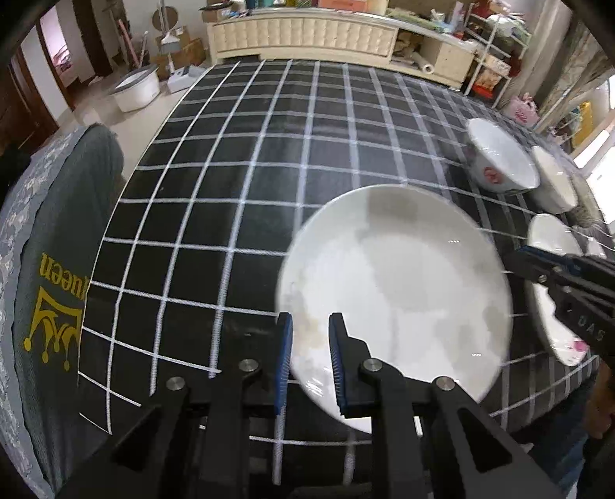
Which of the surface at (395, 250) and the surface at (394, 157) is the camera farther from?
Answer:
The surface at (394, 157) is the more distant one.
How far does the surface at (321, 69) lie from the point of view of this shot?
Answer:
Depth: 33 cm.
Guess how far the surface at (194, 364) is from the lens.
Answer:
Close to 14 cm.
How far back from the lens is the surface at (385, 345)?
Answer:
15 cm from the camera.
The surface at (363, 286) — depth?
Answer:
Its depth is about 16 cm.
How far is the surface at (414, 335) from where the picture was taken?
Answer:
Around 15 cm.
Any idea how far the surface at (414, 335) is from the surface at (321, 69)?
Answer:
Looks like 42 cm.
